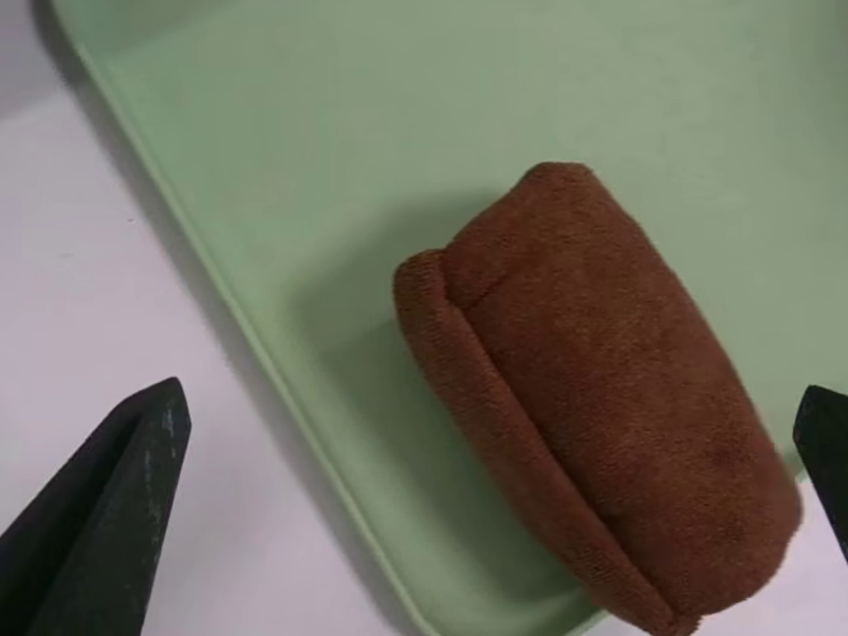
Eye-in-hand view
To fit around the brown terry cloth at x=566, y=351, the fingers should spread 7.2 centimeters.
